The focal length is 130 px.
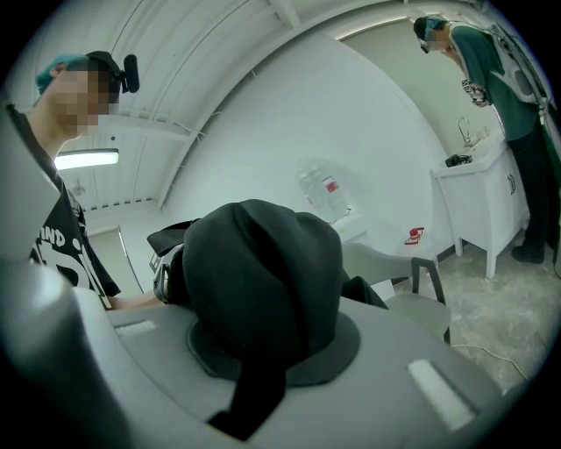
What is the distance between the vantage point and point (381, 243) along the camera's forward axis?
98.7 centimetres

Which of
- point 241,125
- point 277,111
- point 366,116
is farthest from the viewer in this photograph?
point 241,125

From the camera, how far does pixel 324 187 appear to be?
0.89 m

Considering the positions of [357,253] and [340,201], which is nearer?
[357,253]

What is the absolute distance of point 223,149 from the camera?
148.1cm

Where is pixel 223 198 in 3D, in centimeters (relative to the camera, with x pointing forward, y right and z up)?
(162.2, -70.7, 30.1)

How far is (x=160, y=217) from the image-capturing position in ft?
8.20

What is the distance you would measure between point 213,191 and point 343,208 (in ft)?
5.23

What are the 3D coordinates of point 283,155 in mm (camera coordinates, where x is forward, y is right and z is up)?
(1198, 43, 637)

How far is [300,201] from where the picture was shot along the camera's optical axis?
1.23 metres

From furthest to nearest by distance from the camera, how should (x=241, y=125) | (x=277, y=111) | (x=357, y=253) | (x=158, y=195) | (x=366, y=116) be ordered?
(x=158, y=195) > (x=241, y=125) > (x=277, y=111) > (x=366, y=116) > (x=357, y=253)

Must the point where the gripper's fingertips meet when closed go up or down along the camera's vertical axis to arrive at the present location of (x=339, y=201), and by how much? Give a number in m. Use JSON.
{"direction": "up", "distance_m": 0.202}

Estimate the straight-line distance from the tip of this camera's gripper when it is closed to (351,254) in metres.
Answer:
0.70

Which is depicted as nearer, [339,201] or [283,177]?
[339,201]

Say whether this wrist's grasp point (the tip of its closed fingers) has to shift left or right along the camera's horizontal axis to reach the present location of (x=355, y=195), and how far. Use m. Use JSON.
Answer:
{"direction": "right", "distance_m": 0.646}

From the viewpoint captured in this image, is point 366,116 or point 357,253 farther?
point 366,116

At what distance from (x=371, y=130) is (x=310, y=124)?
0.53 meters

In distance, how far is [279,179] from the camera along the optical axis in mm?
1266

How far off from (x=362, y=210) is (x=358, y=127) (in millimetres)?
709

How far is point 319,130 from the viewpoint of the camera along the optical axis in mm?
1011

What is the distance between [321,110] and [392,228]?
120.1 cm

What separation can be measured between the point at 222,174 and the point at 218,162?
0.17 metres

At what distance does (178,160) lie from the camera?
5.744 ft

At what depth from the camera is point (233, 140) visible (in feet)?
4.58

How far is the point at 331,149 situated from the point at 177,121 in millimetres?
1997

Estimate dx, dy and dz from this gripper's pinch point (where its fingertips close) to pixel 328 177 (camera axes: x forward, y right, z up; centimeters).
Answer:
(78.7, 35.9, 37.1)

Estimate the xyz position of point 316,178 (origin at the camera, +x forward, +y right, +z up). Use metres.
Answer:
(0.905, 0.263, 0.311)
